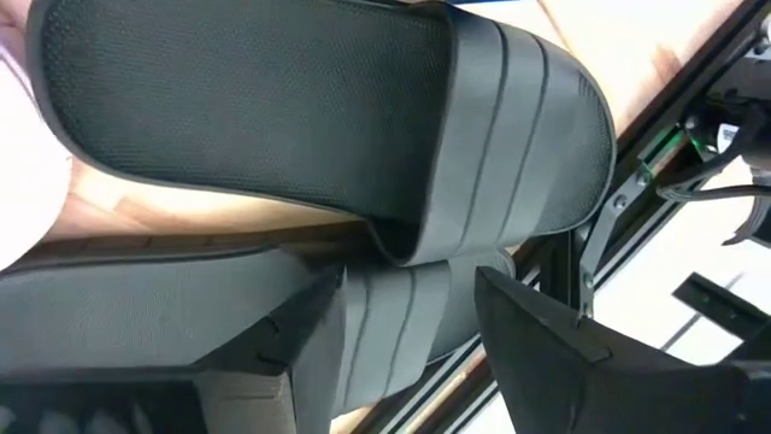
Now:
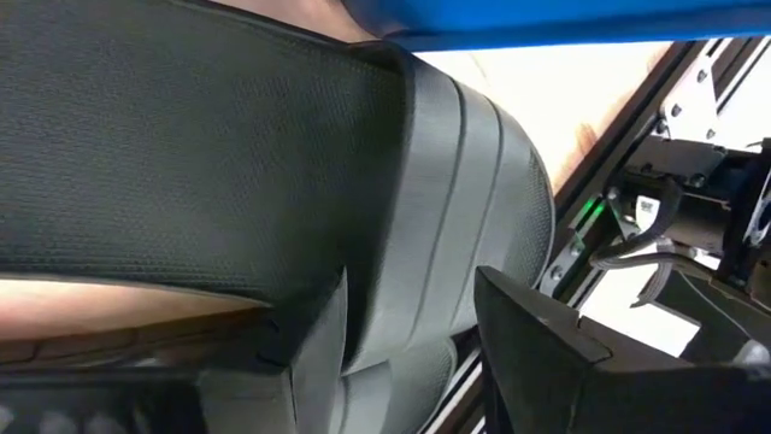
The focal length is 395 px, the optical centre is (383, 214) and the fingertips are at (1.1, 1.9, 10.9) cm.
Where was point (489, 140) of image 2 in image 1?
[533, 76]
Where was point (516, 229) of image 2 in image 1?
[565, 157]
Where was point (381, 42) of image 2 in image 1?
[433, 2]
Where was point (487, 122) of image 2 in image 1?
[531, 60]
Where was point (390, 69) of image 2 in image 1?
[440, 24]
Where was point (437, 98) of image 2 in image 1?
[480, 46]
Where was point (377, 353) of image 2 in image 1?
[431, 255]
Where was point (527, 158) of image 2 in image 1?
[576, 89]
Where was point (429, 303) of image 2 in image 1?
[476, 217]
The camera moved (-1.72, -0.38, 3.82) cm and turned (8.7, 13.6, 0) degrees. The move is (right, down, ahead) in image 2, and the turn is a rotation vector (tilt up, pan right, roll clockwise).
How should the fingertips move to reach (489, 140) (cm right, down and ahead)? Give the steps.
Match in image 1: (533, 76)
Lens distortion: small
With the camera's turn undone = (533, 76) rotated by (-8.7, -13.6, 0) degrees = (429, 146)
Shift in x = 429 - 489 = -60 px
Pixels from centre = 429 - 383 = 46 px
Depth = (focal length * move right - pixels from centre * move ahead) / shift = (395 * (-1.72) - 46 * 3.82) / (-60) = (-679.4 - 175.72) / (-60) = -855.12 / (-60) = 14.3 cm
Right of the camera = (x - centre x) * depth / focal length = (489 - 383) * 14.3 / 395 = 3.8 cm
Down from the camera = (y - centre y) * depth / focal length = (140 - 214) * 14.3 / 395 = -2.7 cm
Offset = (right, down, depth) - fingertips = (3.8, -2.7, 14.3) - (1.1, 1.9, 10.9) = (2.7, -4.6, 3.4) cm
Would closing now pinch that exact spot? no
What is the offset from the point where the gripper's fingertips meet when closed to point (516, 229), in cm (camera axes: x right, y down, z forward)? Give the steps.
Match in image 1: (565, 157)
Lens distortion: small
With the camera's turn undone = (565, 157) rotated by (-8.7, -13.6, 0) degrees = (459, 220)
Shift in x = 459 - 516 = -57 px
Pixels from centre = 459 - 383 = 76 px
Depth = (focal length * move right - pixels from centre * move ahead) / shift = (395 * (-1.72) - 76 * 3.82) / (-57) = (-679.4 - 290.32) / (-57) = -969.72 / (-57) = 17.0 cm
Right of the camera = (x - centre x) * depth / focal length = (516 - 383) * 17.0 / 395 = 5.7 cm
Down from the camera = (y - centre y) * depth / focal length = (229 - 214) * 17.0 / 395 = 0.6 cm
Offset = (right, down, depth) - fingertips = (5.7, 0.6, 17.0) - (1.1, 1.9, 10.9) = (4.6, -1.3, 6.1) cm
Would closing now pinch that exact spot? no
